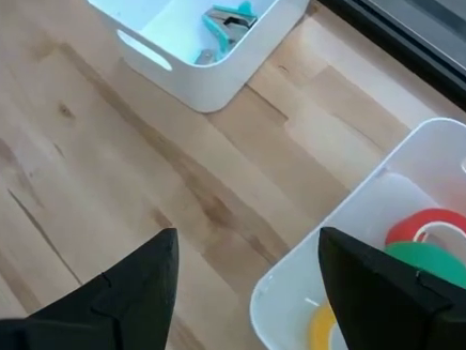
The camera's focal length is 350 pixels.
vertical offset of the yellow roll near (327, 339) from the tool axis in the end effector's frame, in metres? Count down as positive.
0.128
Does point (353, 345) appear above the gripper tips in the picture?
no
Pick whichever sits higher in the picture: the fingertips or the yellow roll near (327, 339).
the fingertips
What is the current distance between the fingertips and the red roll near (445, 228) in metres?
0.192
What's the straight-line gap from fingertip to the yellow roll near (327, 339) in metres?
0.170
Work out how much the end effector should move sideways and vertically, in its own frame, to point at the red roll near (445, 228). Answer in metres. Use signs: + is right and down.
0.142, 0.053
